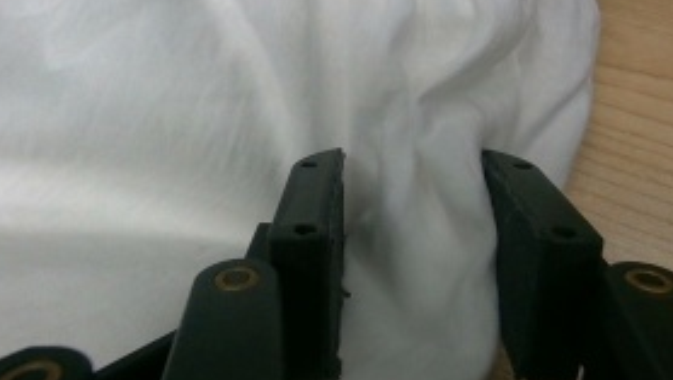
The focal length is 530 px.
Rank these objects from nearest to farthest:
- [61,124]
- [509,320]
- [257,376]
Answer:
[257,376] → [509,320] → [61,124]

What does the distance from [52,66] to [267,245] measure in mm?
94

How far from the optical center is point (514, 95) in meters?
0.109

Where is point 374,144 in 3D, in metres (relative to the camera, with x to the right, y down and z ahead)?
(0.007, -0.009, 0.101)

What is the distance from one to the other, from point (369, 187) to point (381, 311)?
0.023 metres

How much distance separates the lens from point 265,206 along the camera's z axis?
104 mm

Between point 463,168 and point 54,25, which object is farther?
point 54,25

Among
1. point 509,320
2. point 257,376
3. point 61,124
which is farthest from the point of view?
point 61,124

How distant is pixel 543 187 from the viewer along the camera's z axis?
8.3cm

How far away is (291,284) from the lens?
75mm

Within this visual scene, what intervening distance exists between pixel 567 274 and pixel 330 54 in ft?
0.237

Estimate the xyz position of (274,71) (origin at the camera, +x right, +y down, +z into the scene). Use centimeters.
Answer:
(-1.4, -2.7, 11.9)

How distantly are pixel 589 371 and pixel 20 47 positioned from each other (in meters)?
0.150

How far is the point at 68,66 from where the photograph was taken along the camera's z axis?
0.435ft

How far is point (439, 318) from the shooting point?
3.34 inches

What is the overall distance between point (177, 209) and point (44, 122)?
0.140 ft

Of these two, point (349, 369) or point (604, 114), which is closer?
point (349, 369)

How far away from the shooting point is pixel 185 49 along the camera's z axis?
128mm

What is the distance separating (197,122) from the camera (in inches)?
4.55

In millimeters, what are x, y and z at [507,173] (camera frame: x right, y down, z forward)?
(29, -3, 88)

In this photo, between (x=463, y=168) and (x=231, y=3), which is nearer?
(x=463, y=168)

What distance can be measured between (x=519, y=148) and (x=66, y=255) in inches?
3.52

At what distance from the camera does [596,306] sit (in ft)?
0.226
